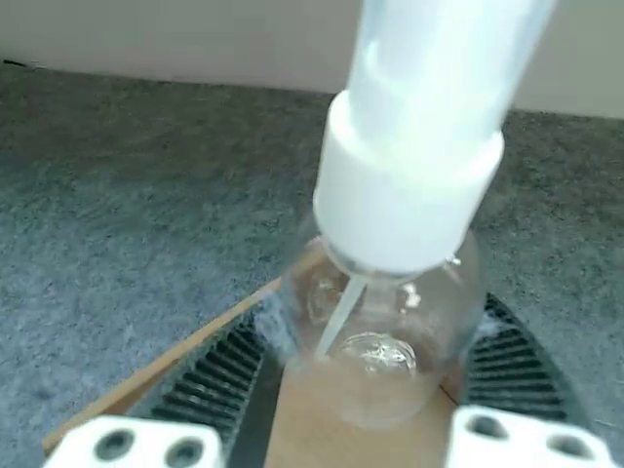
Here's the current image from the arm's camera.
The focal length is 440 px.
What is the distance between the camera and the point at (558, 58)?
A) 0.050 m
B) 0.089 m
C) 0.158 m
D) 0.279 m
D)
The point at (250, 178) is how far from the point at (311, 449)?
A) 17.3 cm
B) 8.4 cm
A)
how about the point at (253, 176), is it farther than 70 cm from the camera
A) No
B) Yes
A)
